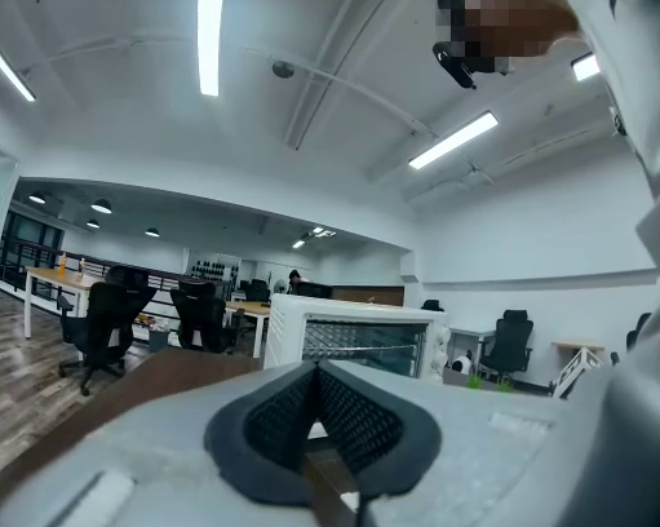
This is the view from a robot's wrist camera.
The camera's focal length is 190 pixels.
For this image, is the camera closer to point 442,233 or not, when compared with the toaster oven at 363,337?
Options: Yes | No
No
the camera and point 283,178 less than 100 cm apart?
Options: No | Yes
No
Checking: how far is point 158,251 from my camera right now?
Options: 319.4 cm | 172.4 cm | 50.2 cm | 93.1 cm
319.4 cm
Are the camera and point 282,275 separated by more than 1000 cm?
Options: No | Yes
No
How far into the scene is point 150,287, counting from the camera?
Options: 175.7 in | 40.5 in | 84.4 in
40.5 in
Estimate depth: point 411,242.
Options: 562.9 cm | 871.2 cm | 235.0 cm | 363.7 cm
363.7 cm
